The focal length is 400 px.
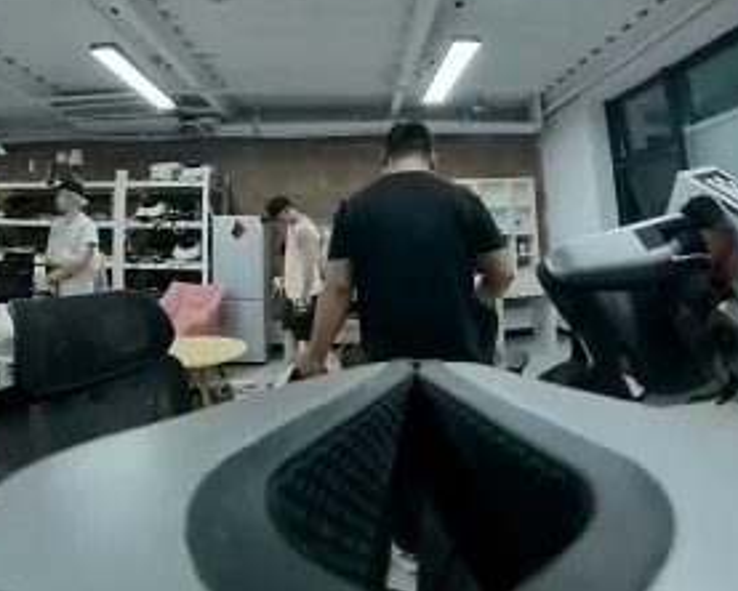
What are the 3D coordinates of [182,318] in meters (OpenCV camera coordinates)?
(-1.635, 0.254, 3.524)

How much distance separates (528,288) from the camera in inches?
173.01

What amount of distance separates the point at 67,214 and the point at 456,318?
9.532ft

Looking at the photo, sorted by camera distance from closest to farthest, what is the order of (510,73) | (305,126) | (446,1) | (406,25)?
(446,1)
(406,25)
(510,73)
(305,126)

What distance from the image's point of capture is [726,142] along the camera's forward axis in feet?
7.428

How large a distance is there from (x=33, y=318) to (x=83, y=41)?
11.110 feet

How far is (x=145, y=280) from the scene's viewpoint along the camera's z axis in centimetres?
412.8

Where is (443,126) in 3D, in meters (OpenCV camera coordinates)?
(0.848, -1.887, 4.211)

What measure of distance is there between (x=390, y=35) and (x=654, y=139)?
2656mm

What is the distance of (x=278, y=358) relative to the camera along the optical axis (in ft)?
14.888

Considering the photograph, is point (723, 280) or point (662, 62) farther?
point (662, 62)

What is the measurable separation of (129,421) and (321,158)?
4.096m

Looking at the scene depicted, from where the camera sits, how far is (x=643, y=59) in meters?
2.520

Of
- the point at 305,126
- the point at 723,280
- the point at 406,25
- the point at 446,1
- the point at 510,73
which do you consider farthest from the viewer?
the point at 305,126

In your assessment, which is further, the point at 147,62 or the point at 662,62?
the point at 147,62

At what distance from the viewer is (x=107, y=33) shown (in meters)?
2.454

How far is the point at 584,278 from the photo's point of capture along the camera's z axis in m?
0.214

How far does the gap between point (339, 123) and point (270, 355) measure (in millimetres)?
2691

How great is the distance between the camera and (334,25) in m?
2.581

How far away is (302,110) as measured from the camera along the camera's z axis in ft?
13.885

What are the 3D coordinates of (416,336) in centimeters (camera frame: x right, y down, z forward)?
(14.5, 12.9, 126.6)

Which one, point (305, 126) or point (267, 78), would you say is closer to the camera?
point (267, 78)

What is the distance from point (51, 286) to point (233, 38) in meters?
2.347
